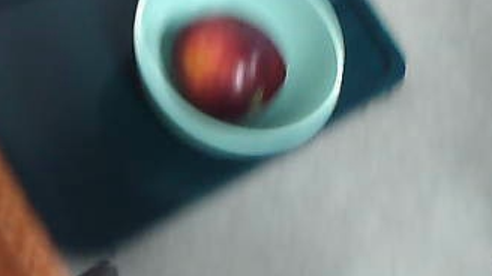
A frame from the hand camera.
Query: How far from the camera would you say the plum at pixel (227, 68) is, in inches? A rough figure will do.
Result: About 15in
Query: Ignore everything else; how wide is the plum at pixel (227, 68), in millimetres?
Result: About 58mm
